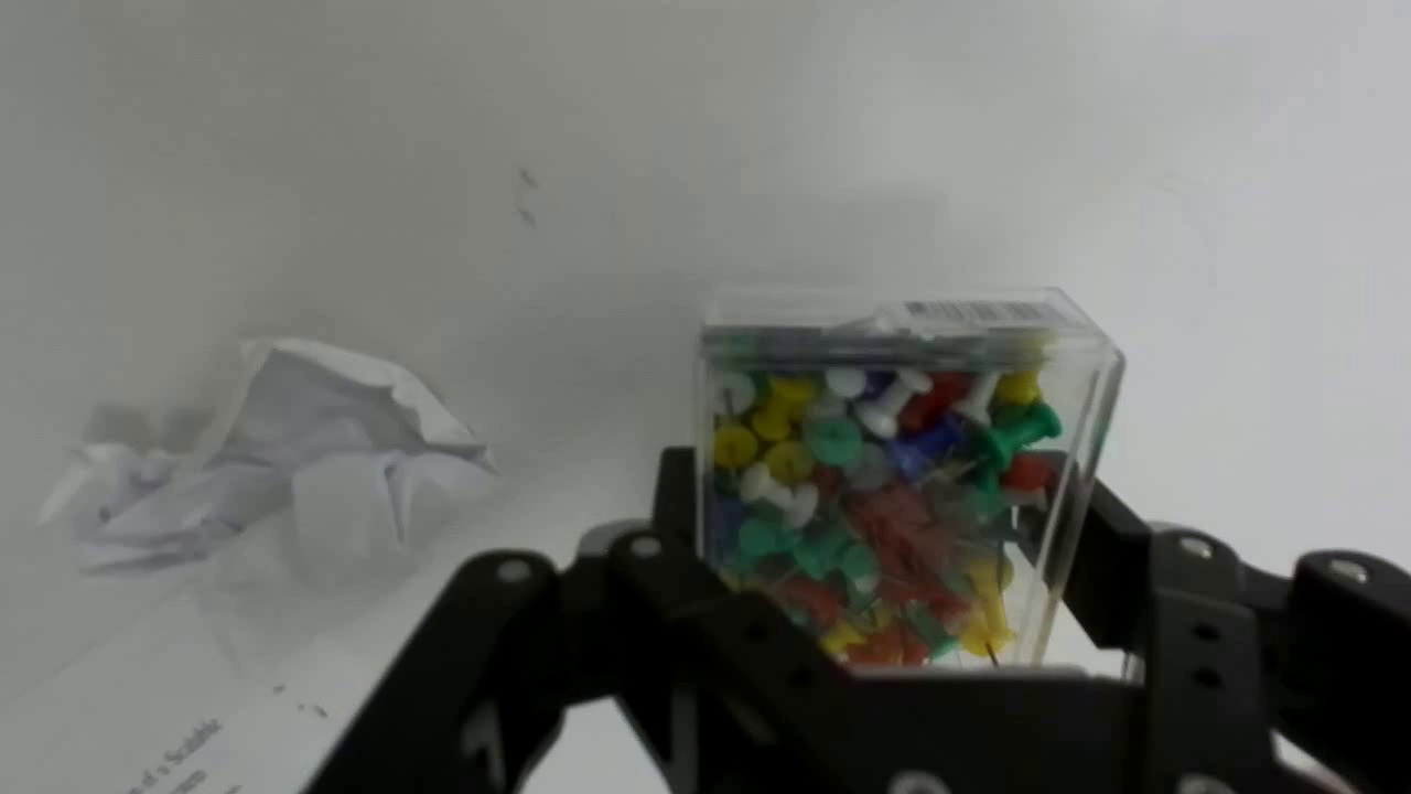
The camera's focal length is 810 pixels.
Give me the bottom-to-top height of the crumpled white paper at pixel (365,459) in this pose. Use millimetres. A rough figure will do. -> 28
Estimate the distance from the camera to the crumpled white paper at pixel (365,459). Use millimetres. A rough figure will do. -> 200
